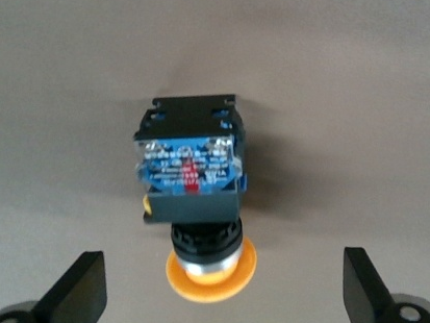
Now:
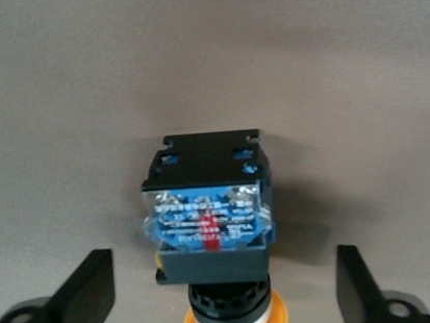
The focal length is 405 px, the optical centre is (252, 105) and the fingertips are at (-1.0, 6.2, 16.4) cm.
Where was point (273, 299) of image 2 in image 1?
[244, 242]
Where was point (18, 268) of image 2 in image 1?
[19, 214]
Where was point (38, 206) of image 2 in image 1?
[39, 158]
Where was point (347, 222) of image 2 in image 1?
[314, 180]
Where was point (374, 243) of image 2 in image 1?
[339, 200]
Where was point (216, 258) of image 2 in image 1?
[195, 200]
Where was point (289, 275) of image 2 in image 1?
[261, 226]
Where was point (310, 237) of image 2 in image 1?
[280, 191]
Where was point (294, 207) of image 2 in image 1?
[265, 164]
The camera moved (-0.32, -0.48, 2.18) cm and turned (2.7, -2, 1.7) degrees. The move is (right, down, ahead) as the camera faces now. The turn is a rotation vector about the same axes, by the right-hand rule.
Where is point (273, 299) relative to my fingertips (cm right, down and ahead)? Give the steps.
Same point in image 1: (244, 242)
Lens distortion: small
Corrected for the turn = (244, 242) rotated by (-2.7, 2, -1.7) degrees = (263, 264)
Shift in y = 264 - 299 = -35 px
Pixels from centre = 264 - 105 = 159 px
Depth = (focal length * move down - pixels from centre * move ahead) / shift = (405 * (-0.48) - 159 * 2.18) / (-35) = (-194.4 - 346.62) / (-35) = -541.02 / (-35) = 15.5 cm
Right of the camera = (x - centre x) * depth / focal length = (273 - 252) * 15.5 / 405 = 0.8 cm
Down from the camera = (y - centre y) * depth / focal length = (299 - 105) * 15.5 / 405 = 7.4 cm
Offset = (right, down, depth) - fingertips = (0.8, 7.4, 15.5) - (-1.0, 6.2, 16.4) = (1.8, 1.2, -0.9) cm
Between the fingers? maybe
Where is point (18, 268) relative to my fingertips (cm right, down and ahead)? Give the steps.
Same point in image 1: (19, 214)
Lens distortion: small
Corrected for the turn = (19, 214) rotated by (-2.7, 2, -1.7) degrees = (38, 239)
Shift in y = 239 - 268 = -29 px
Pixels from centre = 239 - 105 = 134 px
Depth = (focal length * move down - pixels from centre * move ahead) / shift = (405 * (-0.48) - 134 * 2.18) / (-29) = (-194.4 - 292.12) / (-29) = -486.52 / (-29) = 16.8 cm
Right of the camera = (x - centre x) * depth / focal length = (18 - 252) * 16.8 / 405 = -9.7 cm
Down from the camera = (y - centre y) * depth / focal length = (268 - 105) * 16.8 / 405 = 6.8 cm
Offset = (right, down, depth) - fingertips = (-9.7, 6.8, 16.8) - (-1.0, 6.2, 16.4) = (-8.7, 0.6, 0.4) cm
Between the fingers? no
